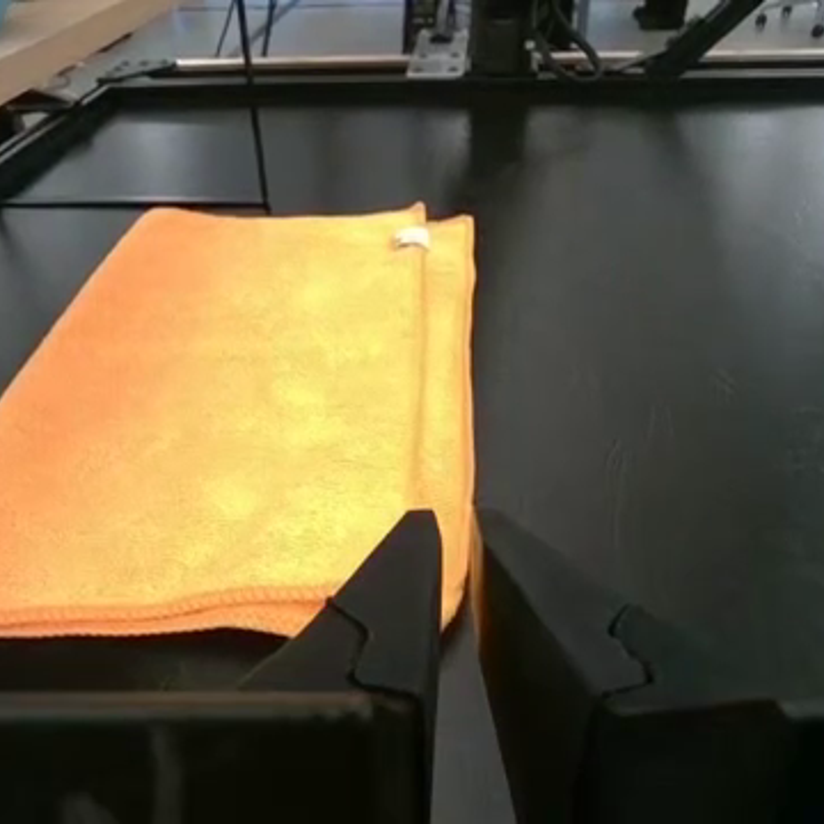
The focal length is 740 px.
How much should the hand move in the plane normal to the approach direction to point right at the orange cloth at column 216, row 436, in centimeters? 7.9 cm to the left, 5.1 cm down
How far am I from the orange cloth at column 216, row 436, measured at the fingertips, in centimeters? about 20.1 cm
